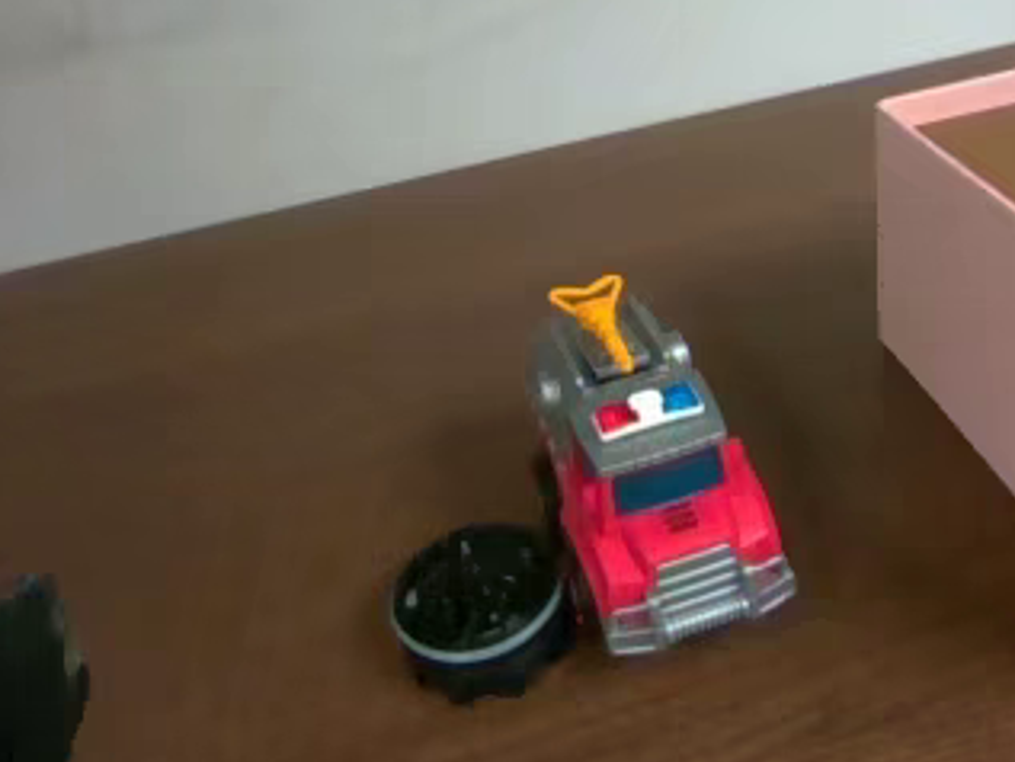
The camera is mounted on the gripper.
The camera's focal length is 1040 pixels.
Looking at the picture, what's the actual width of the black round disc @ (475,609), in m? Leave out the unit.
0.052
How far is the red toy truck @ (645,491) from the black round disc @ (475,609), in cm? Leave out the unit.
6.4
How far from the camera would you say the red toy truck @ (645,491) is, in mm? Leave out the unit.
286
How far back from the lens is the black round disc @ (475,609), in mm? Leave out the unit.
303
